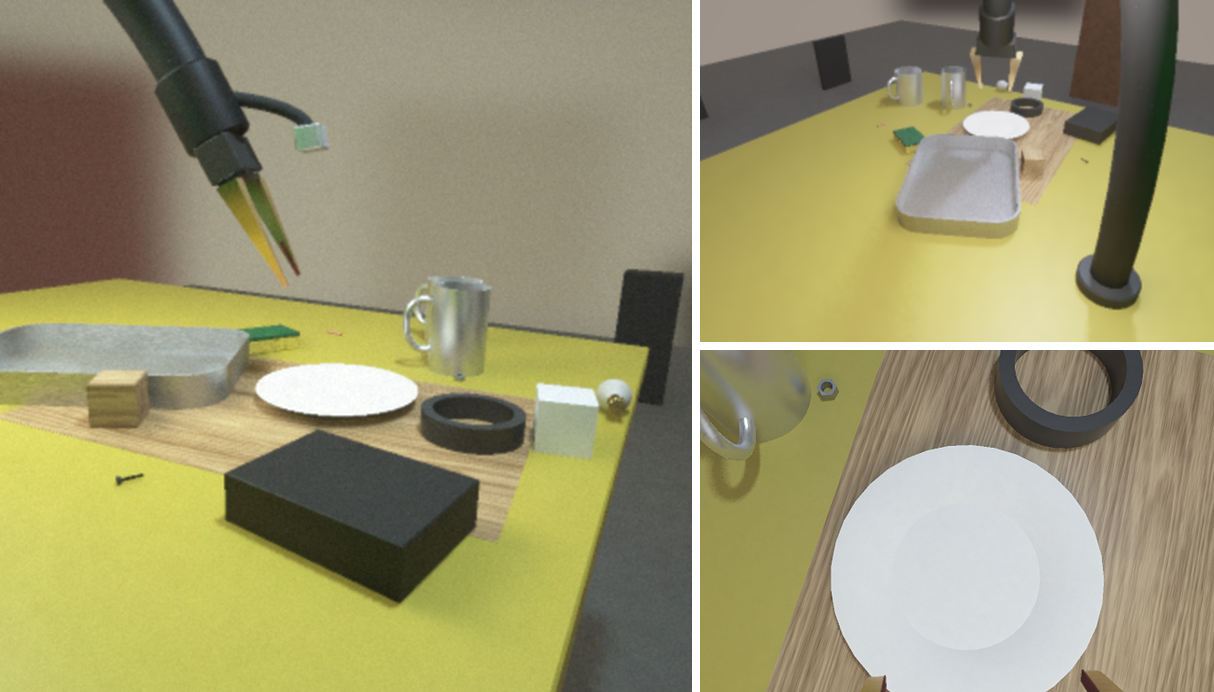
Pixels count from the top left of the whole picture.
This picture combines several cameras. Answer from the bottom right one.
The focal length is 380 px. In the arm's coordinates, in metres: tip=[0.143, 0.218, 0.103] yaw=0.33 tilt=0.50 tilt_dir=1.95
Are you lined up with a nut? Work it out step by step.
Nut: at (825, 385)
Spot straight below the gripper: (964, 650)
Offset right in the picture ≈ -0.095 m
Offset up in the picture ≈ 0.194 m
Picture right, in the arm's axes = (cos(yaw), sin(yaw)) = (cos(0.33), sin(0.33)) = (0.946, 0.324)
Picture up, in the arm's axes = (-sin(yaw), cos(yaw)) = (-0.324, 0.946)
Move = offset right × picture right + offset up × picture up = -0.095 × (0.946, 0.324) + 0.194 × (-0.324, 0.946) = (-0.153, 0.153) m
Target = tip + move = (0.143, 0.218) + (-0.153, 0.153) = (-0.010, 0.371) m
Length of the move = √((-0.153)² + 0.153²) = 0.216 m
Lined up (within 0.02 m)? 0.216 ≥ 0.02, so no
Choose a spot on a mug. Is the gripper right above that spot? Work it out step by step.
Mug: at (735, 391)
Spot straight below the gripper: (964, 650)
Offset right in the picture ≈ -0.131 m
Offset up in the picture ≈ 0.156 m
Picture right, in the arm's axes = (cos(yaw), sin(yaw)) = (cos(0.33), sin(0.33)) = (0.946, 0.324)
Picture up, in the arm's axes = (-sin(yaw), cos(yaw)) = (-0.324, 0.946)
Move = offset right × picture right + offset up × picture up = -0.131 × (0.946, 0.324) + 0.156 × (-0.324, 0.946) = (-0.174, 0.105) m
Target = tip + move = (0.143, 0.218) + (-0.174, 0.105) = (-0.031, 0.323) m
Length of the move = √((-0.174)² + 0.105²) = 0.203 m
Lined up (within 0.02 m)? 0.203 ≥ 0.02, so no
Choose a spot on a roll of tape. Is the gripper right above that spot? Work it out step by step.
Roll of tape: at (1064, 428)
Spot straight below the gripper: (964, 650)
Offset right in the picture ≈ 0.070 m
Offset up in the picture ≈ 0.143 m
Picture right, in the arm's axes = (cos(yaw), sin(yaw)) = (cos(0.33), sin(0.33)) = (0.946, 0.324)
Picture up, in the arm's axes = (-sin(yaw), cos(yaw)) = (-0.324, 0.946)
Move = offset right × picture right + offset up × picture up = 0.070 × (0.946, 0.324) + 0.143 × (-0.324, 0.946) = (0.020, 0.158) m
Target = tip + move = (0.143, 0.218) + (0.020, 0.158) = (0.163, 0.376) m
Length of the move = √(0.020² + 0.158²) = 0.159 m
Lined up (within 0.02 m)? 0.159 ≥ 0.02, so no
